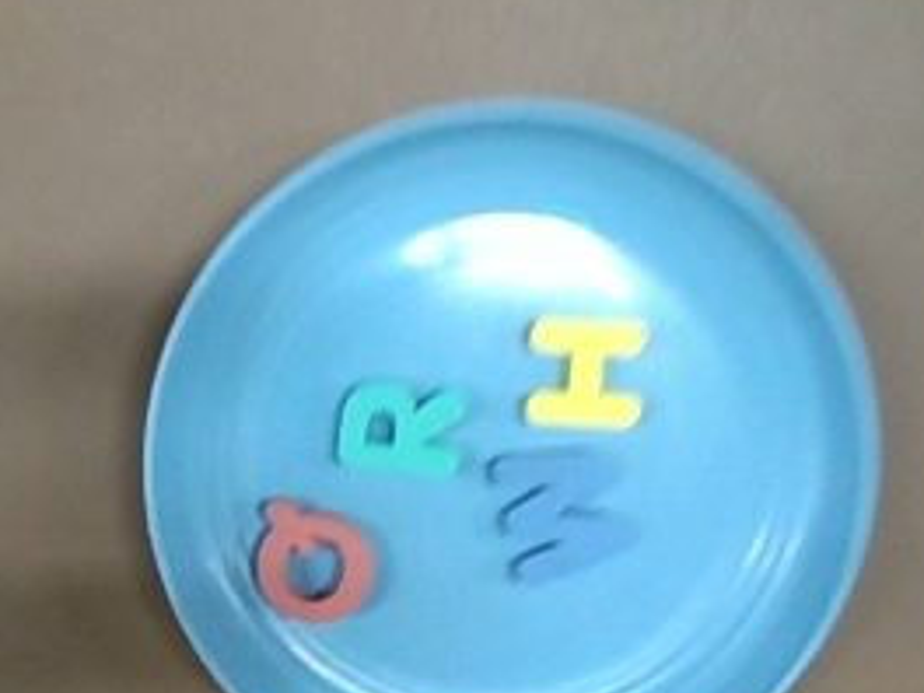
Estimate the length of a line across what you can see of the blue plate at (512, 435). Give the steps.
Physical size ≈ 19.7 cm
Edge pixels: (145, 456), (876, 456)
Size in the image = 876 − 145 = 731 px
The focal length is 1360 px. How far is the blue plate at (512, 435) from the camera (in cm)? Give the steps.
Distance from the camera = focal length × physical size / size in the image = 1360 × 19.7 / 731 = 36.7 cm
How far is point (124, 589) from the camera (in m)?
0.396
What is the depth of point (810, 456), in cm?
37.9
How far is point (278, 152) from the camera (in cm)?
37.7
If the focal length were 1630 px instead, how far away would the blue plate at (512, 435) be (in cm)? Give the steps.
Distance from the camera = focal length × physical size / size in the image = 1630 × 19.7 / 731 = 43.9 cm
